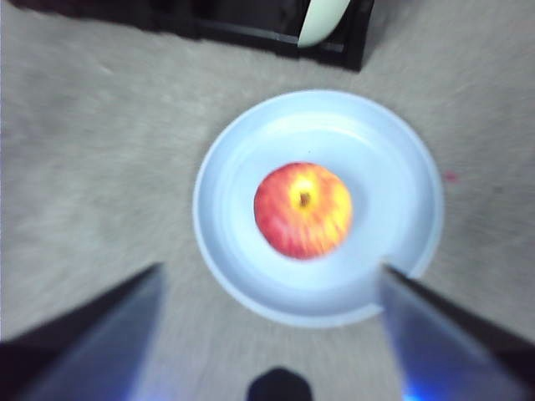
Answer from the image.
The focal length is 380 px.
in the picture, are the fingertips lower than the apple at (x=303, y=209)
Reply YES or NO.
YES
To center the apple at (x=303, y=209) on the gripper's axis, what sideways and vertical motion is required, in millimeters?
right by 21 millimeters; down by 27 millimeters
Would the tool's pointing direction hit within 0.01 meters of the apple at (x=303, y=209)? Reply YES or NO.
NO
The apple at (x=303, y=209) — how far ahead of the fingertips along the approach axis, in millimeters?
123 millimeters
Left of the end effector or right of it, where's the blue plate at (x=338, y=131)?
right
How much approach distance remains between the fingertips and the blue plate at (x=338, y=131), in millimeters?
227 millimeters
